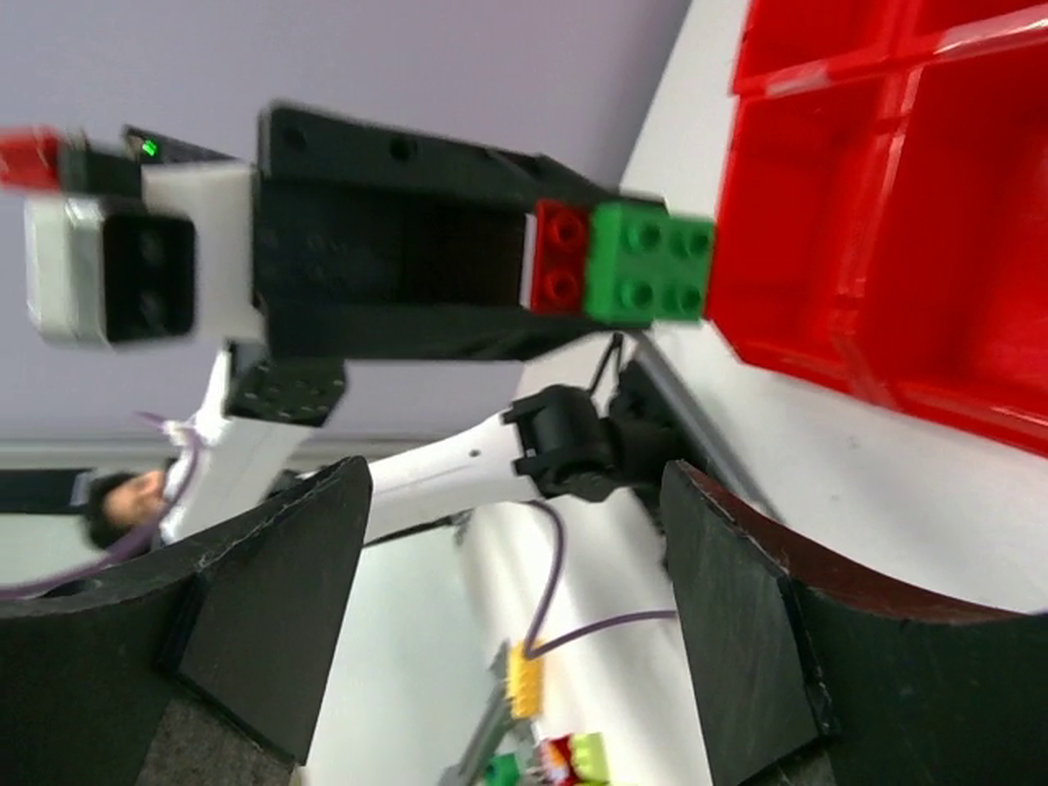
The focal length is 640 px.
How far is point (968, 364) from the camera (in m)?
0.348
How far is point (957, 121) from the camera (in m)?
0.314
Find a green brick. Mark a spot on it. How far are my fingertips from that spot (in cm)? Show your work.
Where the fingertips would meet: at (513, 469), depth ~ 14.9 cm
Green brick: at (649, 254), depth ~ 17.9 cm
Ahead = object depth - fingertip depth = 17.9 - 14.9 = 3.0 cm
Right of the fingertips ~ 3.7 cm
Down from the fingertips ~ -5.6 cm
Total distance = sqrt(ahead**2 + right**2 + down**2) = sqrt(3.0**2 + 3.7**2 + (-5.6)**2) = 7.4 cm
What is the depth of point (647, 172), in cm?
64.7
